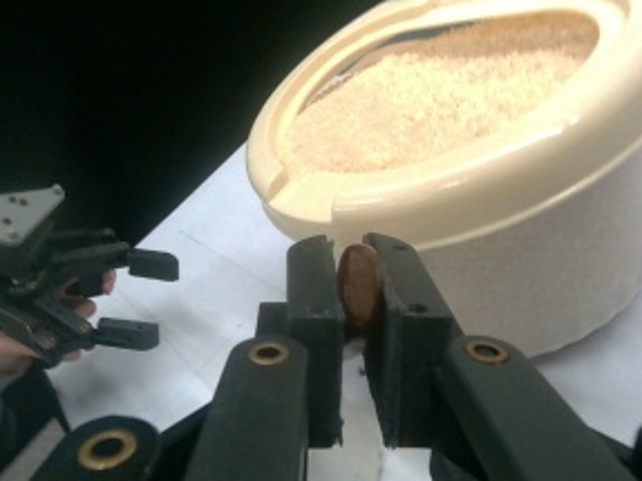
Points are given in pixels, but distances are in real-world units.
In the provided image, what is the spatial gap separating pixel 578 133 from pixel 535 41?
97mm

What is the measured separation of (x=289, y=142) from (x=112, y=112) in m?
1.007

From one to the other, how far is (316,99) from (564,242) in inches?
6.00

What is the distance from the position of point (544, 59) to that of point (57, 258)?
34.1cm

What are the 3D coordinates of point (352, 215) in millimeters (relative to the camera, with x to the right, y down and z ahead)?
(11, -9, 179)

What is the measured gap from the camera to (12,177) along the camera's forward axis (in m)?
1.015

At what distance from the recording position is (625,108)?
157mm

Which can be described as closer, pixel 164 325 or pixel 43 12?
pixel 164 325

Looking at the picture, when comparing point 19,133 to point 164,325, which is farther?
point 19,133

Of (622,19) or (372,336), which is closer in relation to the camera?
(372,336)

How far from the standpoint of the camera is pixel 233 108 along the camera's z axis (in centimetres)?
129.4

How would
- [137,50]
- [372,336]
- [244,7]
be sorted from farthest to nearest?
[244,7]
[137,50]
[372,336]

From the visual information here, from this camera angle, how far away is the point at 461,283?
204 mm

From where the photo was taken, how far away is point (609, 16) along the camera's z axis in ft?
0.614

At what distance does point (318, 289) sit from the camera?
8.7cm

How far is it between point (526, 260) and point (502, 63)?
0.104 m

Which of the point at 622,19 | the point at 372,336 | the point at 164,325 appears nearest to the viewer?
the point at 372,336

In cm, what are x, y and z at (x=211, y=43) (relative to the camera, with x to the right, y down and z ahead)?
(-27.2, -48.6, 119.6)

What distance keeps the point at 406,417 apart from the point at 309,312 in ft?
0.077

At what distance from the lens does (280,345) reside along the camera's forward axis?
0.239 ft

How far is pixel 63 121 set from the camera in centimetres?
104.2

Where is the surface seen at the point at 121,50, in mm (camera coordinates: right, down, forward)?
(-446, -425, 1073)

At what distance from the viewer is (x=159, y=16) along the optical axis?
1.101 meters
